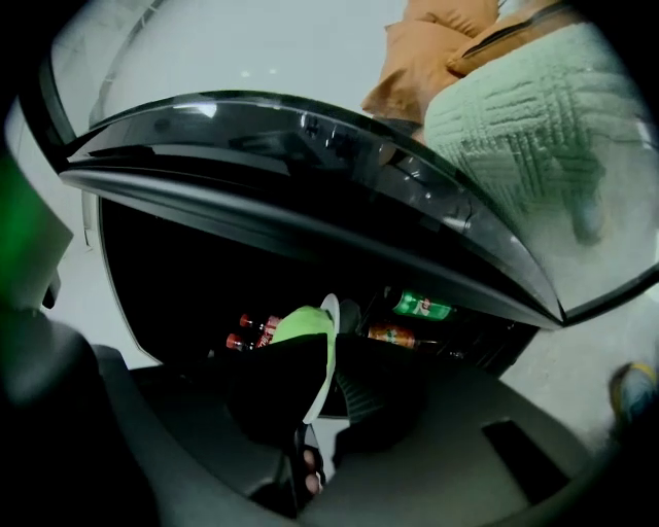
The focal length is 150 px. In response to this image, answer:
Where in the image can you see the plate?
[325,386]

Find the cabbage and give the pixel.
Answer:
(298, 321)

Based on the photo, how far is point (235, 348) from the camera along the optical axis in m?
0.242

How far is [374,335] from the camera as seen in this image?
0.865 ft
